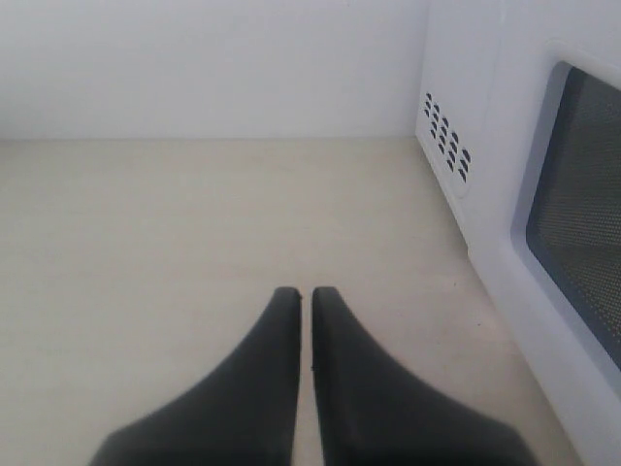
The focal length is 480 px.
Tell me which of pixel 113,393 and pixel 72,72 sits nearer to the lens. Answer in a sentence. Pixel 113,393 is nearer the lens.
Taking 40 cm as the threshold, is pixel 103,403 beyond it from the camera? No
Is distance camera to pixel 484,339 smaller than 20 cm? No
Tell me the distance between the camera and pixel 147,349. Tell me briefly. Maybe 35.5 cm.
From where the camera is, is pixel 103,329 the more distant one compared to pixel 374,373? Yes
